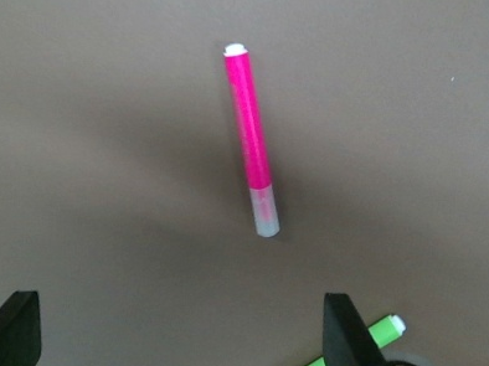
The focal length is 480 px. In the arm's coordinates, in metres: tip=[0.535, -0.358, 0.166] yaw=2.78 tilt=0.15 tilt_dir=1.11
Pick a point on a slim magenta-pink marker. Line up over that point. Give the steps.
Slim magenta-pink marker: pixel (236, 55)
Going straight down, the gripper lands at: (202, 154)
Offset right in the image ~ 0.024 m
Offset up in the image ~ 0.068 m
Image right, in the arm's axes = (cos(yaw), sin(yaw)) = (cos(2.78), sin(2.78)) = (-0.935, 0.354)
Image up, in the arm's axes = (-sin(yaw), cos(yaw)) = (-0.354, -0.935)
Move = offset right * image right + offset up * image up = 0.024 * (-0.935, 0.354) + 0.068 * (-0.354, -0.935) = (-0.047, -0.055) m
Goal = tip + move = (0.535, -0.358) + (-0.047, -0.055) = (0.488, -0.413) m
Distance to move = sqrt((-0.047)**2 + (-0.055)**2) = 0.072 m
Already lined up (within 0.02 m)? 0.072 >= 0.02, so no
